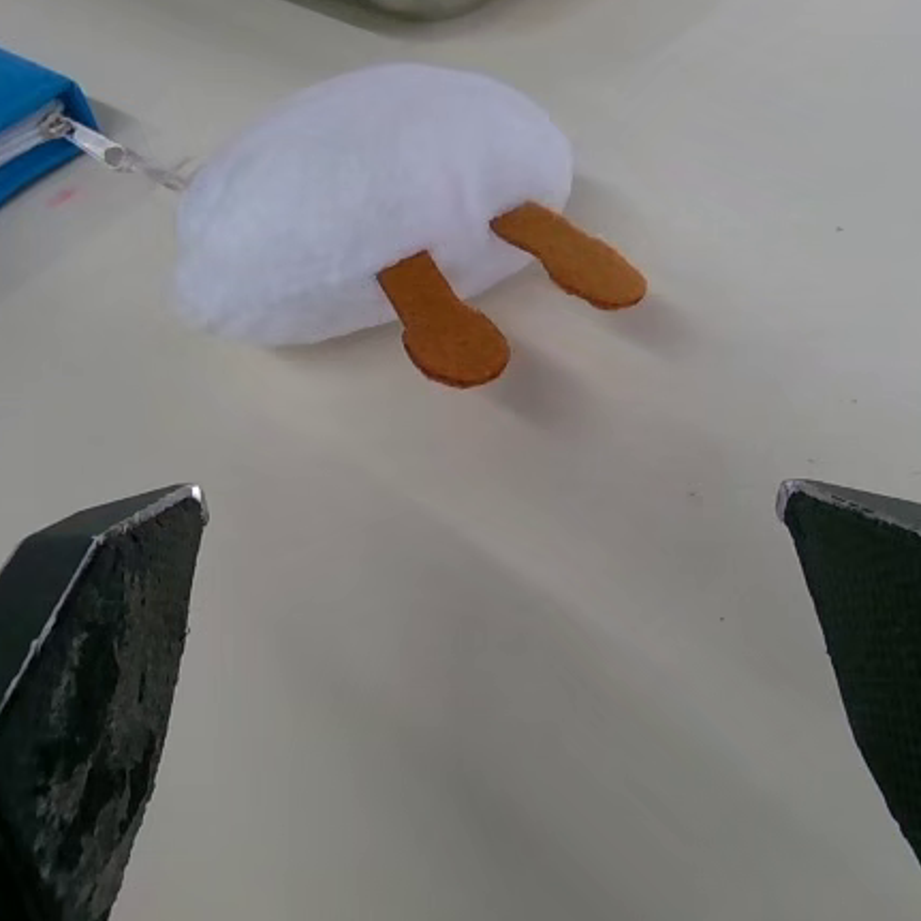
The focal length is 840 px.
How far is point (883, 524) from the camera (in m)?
0.080
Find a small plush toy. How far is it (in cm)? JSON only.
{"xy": [400, 186], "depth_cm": 17.5}
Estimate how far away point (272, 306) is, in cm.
18.2
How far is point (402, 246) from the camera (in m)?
0.179
